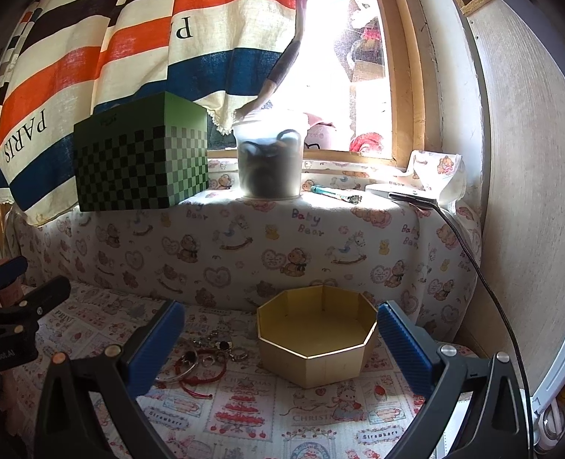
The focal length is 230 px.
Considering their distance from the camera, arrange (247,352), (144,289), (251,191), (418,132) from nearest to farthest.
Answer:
(247,352), (251,191), (144,289), (418,132)

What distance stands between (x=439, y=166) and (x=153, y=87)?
17.97 inches

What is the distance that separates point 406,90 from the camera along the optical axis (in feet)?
1.08

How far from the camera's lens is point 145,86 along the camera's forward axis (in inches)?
10.32

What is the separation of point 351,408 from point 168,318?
0.16m

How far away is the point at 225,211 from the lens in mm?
249

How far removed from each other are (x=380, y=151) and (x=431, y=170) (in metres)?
0.12

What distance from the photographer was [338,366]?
0.523ft

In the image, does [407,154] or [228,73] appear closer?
[228,73]

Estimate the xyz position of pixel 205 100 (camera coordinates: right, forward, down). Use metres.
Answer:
(-0.111, 0.278, -0.187)

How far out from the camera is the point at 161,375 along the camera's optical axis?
164mm

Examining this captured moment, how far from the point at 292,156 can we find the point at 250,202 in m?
0.07

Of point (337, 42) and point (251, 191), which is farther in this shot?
point (337, 42)

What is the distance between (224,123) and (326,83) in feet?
0.86

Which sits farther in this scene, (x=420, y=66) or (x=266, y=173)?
(x=420, y=66)

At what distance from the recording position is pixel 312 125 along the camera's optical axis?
1.302ft

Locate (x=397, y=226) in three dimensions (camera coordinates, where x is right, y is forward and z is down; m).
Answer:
(0.133, 0.240, -0.004)

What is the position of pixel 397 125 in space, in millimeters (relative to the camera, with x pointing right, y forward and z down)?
(213, 354, -194)

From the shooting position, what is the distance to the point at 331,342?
217 mm

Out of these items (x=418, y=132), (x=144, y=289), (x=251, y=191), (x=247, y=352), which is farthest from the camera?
(x=418, y=132)

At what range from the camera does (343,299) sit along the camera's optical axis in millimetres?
257

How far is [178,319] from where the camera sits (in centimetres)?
9.4

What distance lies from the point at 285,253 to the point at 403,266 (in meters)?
0.15
